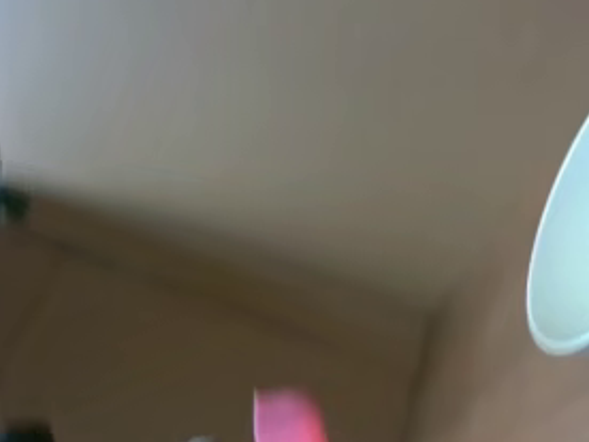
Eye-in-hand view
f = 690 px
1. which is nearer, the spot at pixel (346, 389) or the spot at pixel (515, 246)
The spot at pixel (515, 246)
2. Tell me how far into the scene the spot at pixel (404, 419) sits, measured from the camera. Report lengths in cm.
103.6 centimeters
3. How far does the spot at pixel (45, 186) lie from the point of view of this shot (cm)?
122.5 centimeters
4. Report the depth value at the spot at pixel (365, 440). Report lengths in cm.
101.5 centimeters
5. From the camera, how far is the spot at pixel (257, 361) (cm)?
106.2 centimeters
